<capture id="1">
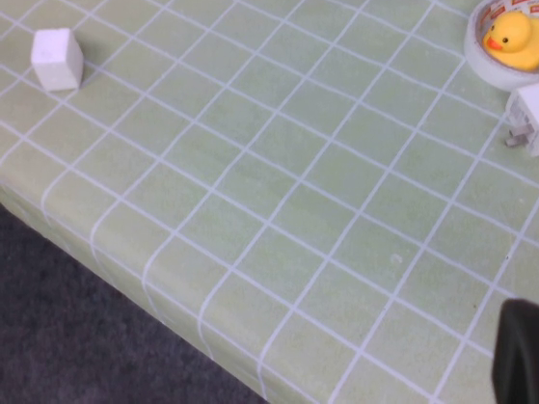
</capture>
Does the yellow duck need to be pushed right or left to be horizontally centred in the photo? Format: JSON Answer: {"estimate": "left"}
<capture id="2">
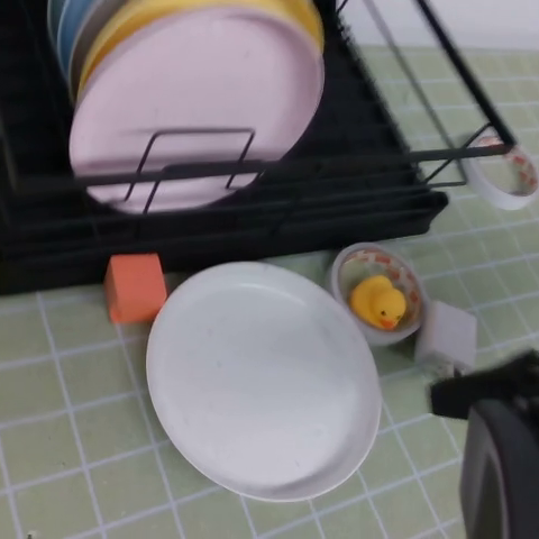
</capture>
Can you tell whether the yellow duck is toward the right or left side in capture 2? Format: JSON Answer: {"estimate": "right"}
